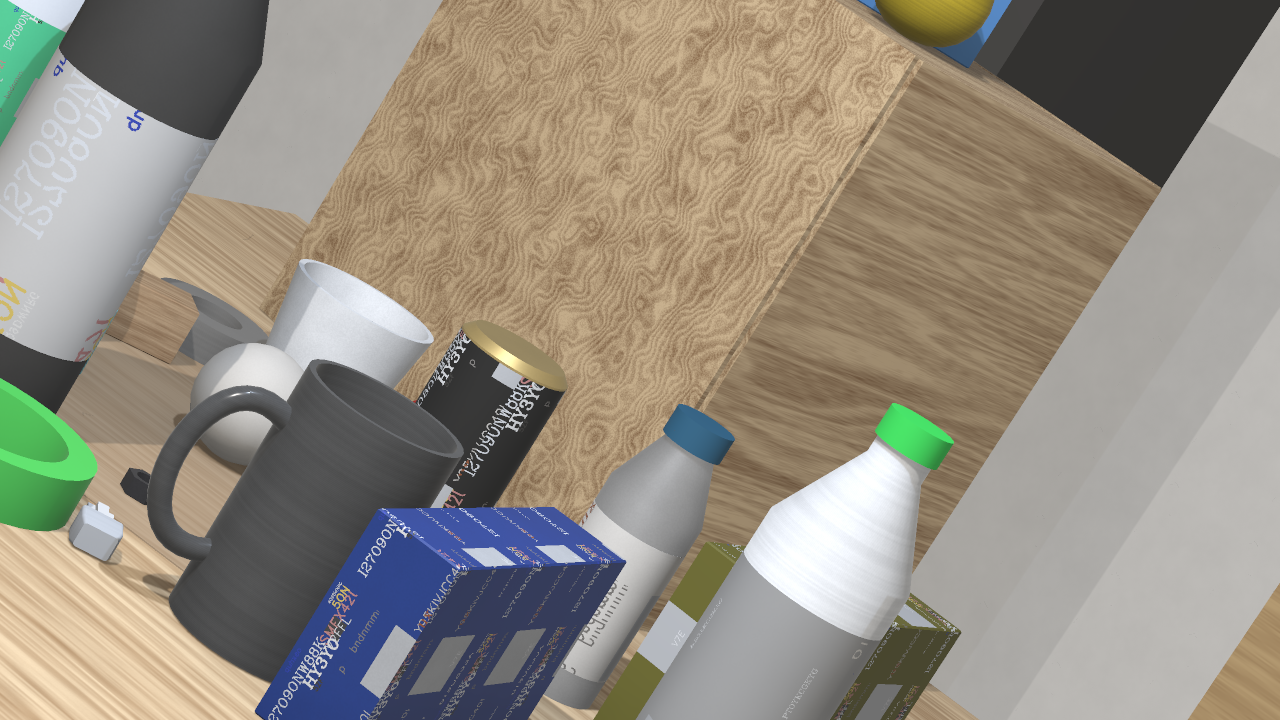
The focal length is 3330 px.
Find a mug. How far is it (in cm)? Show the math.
Pixel: (294, 504)
Opposite edges: (172, 610), (380, 382)
Span in pixels = √((380 - 172)² + (610 - 382)²) = 309 px
Real span ≈ 12.4 cm
Depth = focal length × real span / span in pixels = 3330 × 12.4 / 309 = 133.6 cm
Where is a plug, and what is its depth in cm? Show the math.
Pixel: (96, 531)
Opposite edges: (76, 516), (119, 542)
Span in pixels = √((119 - 76)² + (542 - 516)²) = 50 px
Real span ≈ 2.0 cm
Depth = focal length × real span / span in pixels = 3330 × 2.0 / 50 = 133.2 cm
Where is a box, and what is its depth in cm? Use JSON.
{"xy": [446, 617], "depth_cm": 125.1}
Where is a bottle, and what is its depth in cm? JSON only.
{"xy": [650, 539], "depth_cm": 148.1}
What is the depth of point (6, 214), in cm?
137.0
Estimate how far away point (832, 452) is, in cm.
170.8
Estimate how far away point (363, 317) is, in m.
1.605
